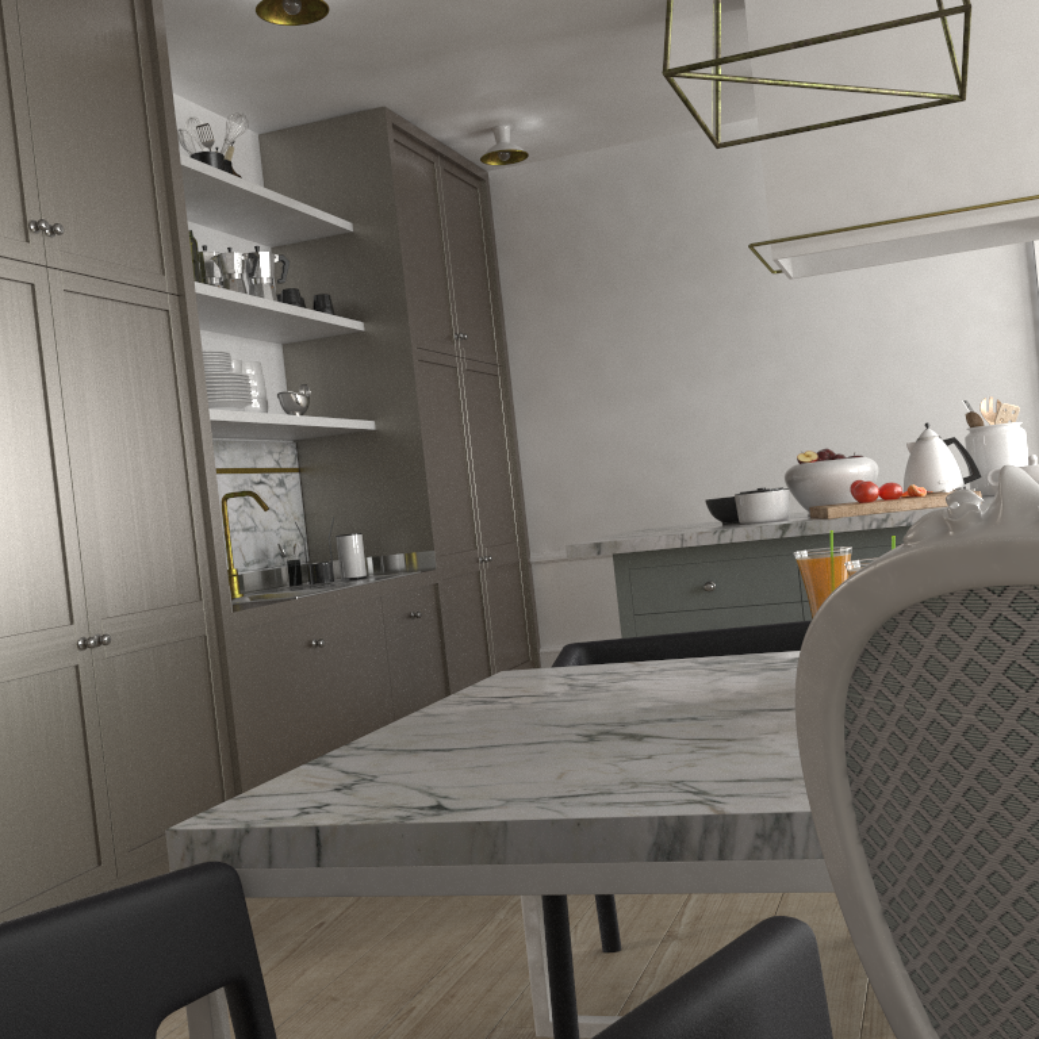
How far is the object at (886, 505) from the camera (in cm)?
327.0
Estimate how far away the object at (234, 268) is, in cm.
380.5
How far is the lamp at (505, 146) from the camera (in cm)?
484.1
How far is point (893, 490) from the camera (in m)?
3.216
